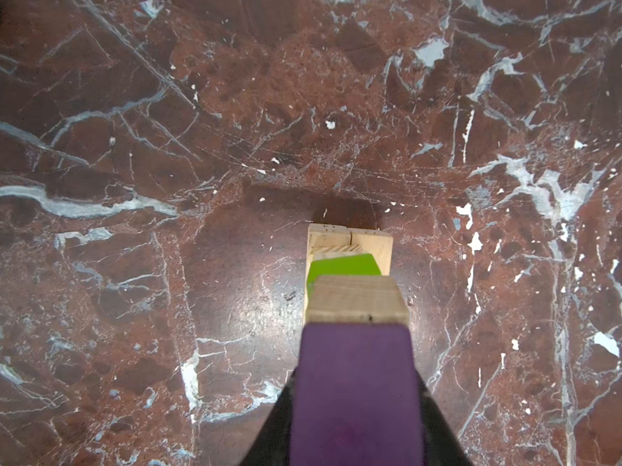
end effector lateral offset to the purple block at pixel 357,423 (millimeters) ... 2 right
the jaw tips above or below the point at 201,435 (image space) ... above
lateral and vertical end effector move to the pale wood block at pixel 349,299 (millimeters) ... 1 right / 29 up
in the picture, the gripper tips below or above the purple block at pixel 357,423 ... above
